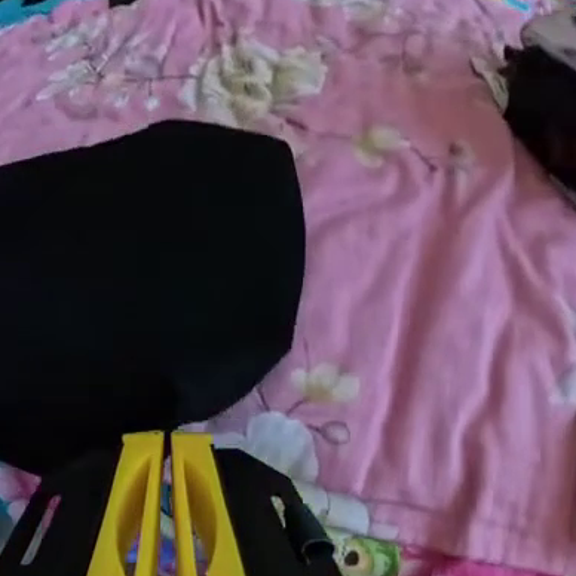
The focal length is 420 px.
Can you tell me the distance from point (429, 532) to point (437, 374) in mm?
102

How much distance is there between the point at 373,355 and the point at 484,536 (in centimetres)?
14.1

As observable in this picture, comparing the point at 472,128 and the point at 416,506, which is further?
the point at 472,128

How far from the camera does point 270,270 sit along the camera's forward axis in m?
0.314

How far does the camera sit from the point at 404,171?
0.379m

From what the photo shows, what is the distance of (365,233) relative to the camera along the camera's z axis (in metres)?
0.342

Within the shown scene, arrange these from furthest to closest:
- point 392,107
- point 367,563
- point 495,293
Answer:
point 392,107 → point 495,293 → point 367,563

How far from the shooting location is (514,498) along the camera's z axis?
241 millimetres

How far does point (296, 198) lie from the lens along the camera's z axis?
1.178ft

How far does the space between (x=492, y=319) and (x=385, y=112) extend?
24.1 cm

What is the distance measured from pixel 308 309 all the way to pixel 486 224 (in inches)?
6.79

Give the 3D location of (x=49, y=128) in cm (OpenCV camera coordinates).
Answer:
(-28.3, -22.7, 48.3)

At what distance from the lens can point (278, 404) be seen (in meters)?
0.271

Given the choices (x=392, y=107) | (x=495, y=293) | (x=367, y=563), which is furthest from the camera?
(x=392, y=107)

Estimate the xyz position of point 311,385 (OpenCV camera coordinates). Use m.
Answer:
(0.016, 0.063, 0.277)

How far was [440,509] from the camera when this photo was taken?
0.787 feet

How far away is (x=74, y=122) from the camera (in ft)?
1.593

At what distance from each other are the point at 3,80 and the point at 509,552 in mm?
881

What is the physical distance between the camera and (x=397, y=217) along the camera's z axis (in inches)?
13.74

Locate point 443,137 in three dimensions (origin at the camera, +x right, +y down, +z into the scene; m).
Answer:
(0.155, -0.153, 0.412)

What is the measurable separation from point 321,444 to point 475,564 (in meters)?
0.134

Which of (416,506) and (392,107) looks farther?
(392,107)
